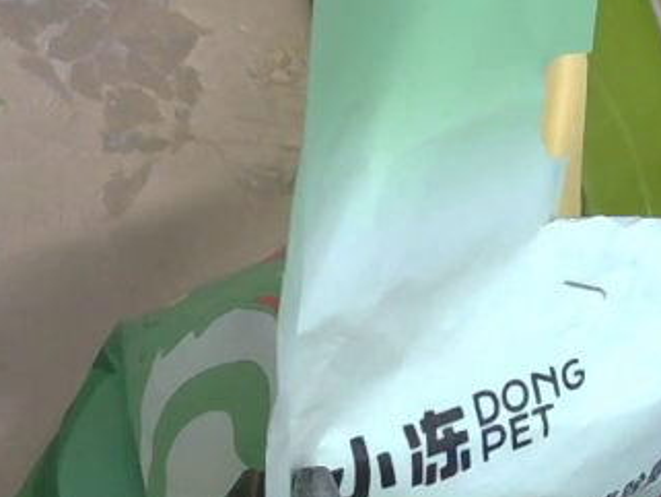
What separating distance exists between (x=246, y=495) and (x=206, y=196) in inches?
11.10

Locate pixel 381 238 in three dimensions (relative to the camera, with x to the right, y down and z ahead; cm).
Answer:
(0.8, -0.1, 14.3)

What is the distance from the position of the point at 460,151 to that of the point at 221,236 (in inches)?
9.83

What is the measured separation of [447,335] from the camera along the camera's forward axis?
0.15 m

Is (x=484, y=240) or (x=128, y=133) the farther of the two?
(x=128, y=133)

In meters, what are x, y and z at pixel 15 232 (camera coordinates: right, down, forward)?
(-0.115, -0.006, 0.326)

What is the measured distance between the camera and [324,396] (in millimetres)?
140

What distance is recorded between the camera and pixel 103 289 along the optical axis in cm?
34.4

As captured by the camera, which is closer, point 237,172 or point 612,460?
point 612,460

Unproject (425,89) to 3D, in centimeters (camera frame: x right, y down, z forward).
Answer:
(1.5, -2.5, 14.6)

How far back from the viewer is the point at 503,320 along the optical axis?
16.0 centimetres

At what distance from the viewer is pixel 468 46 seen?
152mm

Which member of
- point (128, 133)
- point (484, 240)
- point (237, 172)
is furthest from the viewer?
point (237, 172)

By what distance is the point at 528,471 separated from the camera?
15.8 cm

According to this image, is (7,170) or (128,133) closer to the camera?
(7,170)

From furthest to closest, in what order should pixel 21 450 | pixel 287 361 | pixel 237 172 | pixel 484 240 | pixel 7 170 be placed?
pixel 237 172, pixel 7 170, pixel 21 450, pixel 484 240, pixel 287 361

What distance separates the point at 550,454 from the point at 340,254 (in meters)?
0.06

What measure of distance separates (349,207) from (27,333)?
0.21m

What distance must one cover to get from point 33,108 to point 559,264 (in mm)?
248

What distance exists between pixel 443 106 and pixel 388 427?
5.4 cm

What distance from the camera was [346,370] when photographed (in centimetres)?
14.2

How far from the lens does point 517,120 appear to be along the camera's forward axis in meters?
0.16

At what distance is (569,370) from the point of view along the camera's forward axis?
16.3 cm
